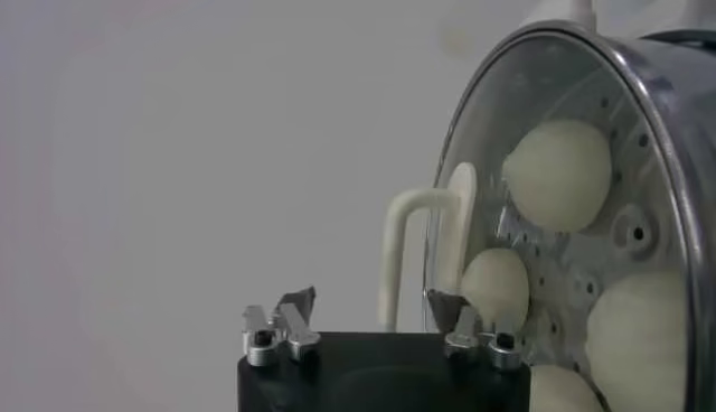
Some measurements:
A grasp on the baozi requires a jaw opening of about 7cm.
